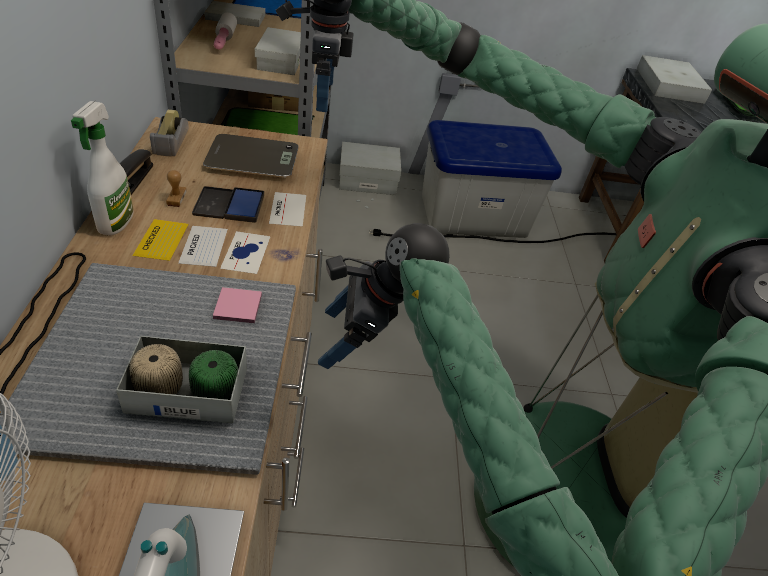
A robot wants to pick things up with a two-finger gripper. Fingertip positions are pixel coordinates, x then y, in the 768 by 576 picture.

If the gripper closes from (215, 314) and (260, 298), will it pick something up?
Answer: No

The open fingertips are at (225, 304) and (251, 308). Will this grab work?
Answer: No

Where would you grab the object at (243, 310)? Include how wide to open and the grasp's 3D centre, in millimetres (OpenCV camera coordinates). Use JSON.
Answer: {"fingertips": [[214, 303], [262, 309]], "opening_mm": 90, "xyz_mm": [-275, 35, 1092]}

